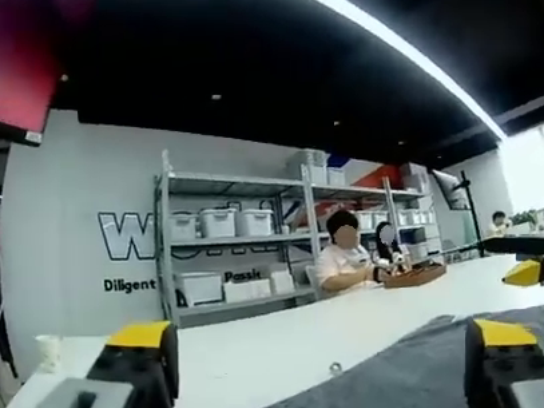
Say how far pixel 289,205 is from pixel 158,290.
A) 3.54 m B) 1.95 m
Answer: B
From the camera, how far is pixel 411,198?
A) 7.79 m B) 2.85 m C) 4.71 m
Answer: C
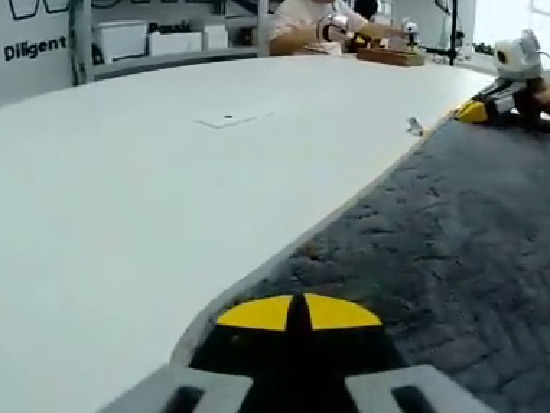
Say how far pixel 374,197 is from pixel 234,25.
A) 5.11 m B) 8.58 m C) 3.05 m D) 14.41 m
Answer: C
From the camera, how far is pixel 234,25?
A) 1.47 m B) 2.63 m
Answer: B
